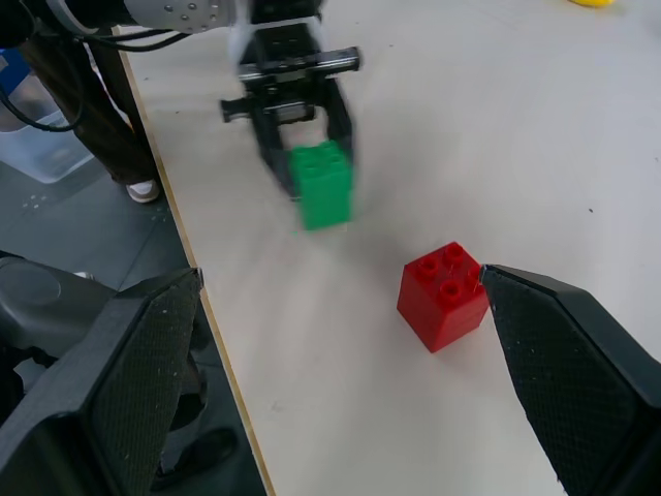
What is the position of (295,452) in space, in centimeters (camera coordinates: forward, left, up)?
(17.6, 1.2, -9.0)

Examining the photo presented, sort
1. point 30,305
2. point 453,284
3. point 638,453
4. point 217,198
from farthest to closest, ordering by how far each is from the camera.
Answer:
point 30,305, point 217,198, point 453,284, point 638,453

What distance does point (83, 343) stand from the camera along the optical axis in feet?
0.213

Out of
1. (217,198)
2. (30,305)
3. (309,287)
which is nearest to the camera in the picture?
(309,287)

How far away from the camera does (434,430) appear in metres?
0.180

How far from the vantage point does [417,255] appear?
0.243 metres

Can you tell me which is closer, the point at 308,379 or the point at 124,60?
the point at 308,379

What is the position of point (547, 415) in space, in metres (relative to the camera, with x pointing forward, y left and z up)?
(0.076, -0.042, -0.032)

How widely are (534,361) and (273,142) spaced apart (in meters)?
0.194

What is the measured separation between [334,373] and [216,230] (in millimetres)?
119

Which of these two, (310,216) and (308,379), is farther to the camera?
(310,216)

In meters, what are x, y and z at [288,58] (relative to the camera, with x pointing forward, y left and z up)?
(0.244, 0.020, 0.109)

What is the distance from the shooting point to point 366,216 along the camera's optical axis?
0.871 feet

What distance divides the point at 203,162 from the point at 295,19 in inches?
4.65

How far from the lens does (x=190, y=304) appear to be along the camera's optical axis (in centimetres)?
9.4

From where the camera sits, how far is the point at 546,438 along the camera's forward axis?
0.249 ft

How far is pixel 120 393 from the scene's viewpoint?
0.062 meters

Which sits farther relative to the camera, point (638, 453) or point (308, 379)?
point (308, 379)

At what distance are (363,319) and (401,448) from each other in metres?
0.065

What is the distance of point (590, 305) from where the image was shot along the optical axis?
7.3 cm

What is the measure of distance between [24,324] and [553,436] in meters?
0.430

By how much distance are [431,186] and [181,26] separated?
0.718ft

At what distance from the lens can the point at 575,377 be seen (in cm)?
6.8
